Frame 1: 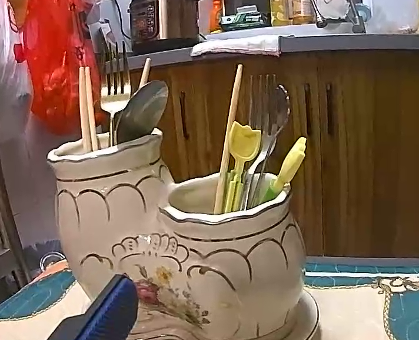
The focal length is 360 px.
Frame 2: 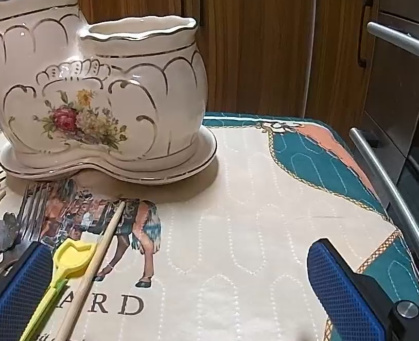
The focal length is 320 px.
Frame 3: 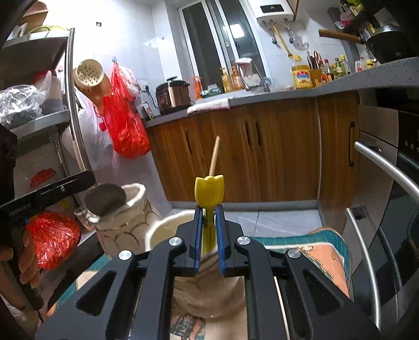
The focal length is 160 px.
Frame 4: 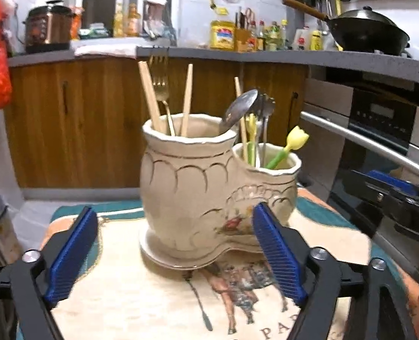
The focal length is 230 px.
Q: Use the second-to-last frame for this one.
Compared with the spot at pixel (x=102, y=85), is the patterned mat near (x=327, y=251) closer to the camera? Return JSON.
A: {"value": true}
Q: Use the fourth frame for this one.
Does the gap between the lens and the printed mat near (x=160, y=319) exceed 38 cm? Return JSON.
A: {"value": false}
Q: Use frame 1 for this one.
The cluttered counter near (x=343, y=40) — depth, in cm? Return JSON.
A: {"value_cm": 89.8}
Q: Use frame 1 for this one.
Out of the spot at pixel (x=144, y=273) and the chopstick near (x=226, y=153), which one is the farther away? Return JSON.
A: {"value": "chopstick near (x=226, y=153)"}
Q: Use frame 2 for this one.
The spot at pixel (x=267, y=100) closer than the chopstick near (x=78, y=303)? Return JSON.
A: {"value": false}
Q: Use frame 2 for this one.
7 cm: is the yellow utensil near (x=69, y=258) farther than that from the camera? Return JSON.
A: {"value": true}
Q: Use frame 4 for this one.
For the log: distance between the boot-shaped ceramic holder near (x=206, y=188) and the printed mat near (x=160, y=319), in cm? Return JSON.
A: {"value_cm": 13.0}
